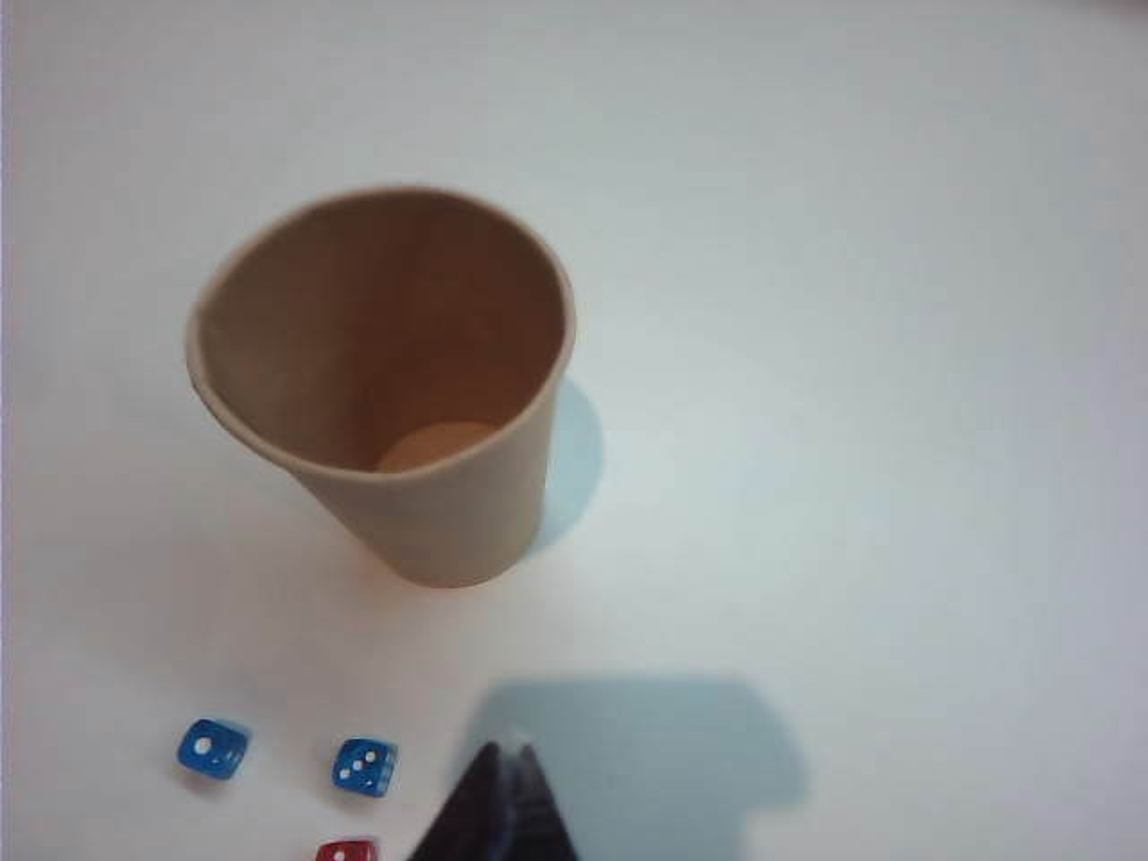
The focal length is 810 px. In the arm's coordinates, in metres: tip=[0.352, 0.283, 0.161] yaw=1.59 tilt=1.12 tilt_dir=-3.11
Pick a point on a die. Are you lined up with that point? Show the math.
Die: at (365, 763)
Spot straight below the gripper: (562, 852)
Error right in the image ≈ -0.048 m
Error up in the image ≈ 0.017 m
Image right, in the arm's axes = (cos(yaw), sin(yaw)) = (cos(1.59), sin(1.59)) = (-0.019, 1.000)
Image up, in the arm's axes = (-sin(yaw), cos(yaw)) = (-1.000, -0.019)
Move = error right * image right + error up * image up = -0.048 * (-0.019, 1.000) + 0.017 * (-1.000, -0.019) = (-0.016, -0.048) m
Target = tip + move = (0.352, 0.283) + (-0.016, -0.048) = (0.336, 0.235) m
Length of the move = sqrt((-0.016)^2 + (-0.048)^2) = 0.051 m
Lined up (within 0.02 m)? 0.051 >= 0.02, so no
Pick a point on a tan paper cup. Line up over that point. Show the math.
Tan paper cup: at (381, 341)
Spot straight below the gripper: (562, 852)
Error right in the image ≈ -0.050 m
Error up in the image ≈ 0.114 m
Image right, in the arm's axes = (cos(yaw), sin(yaw)) = (cos(1.59), sin(1.59)) = (-0.019, 1.000)
Image up, in the arm's axes = (-sin(yaw), cos(yaw)) = (-1.000, -0.019)
Move = error right * image right + error up * image up = -0.050 * (-0.019, 1.000) + 0.114 * (-1.000, -0.019) = (-0.113, -0.052) m
Target = tip + move = (0.352, 0.283) + (-0.113, -0.052) = (0.239, 0.231) m
Length of the move = sqrt((-0.113)^2 + (-0.052)^2) = 0.124 m
Lined up before the move (within 0.02 m)? 0.124 >= 0.02, so no
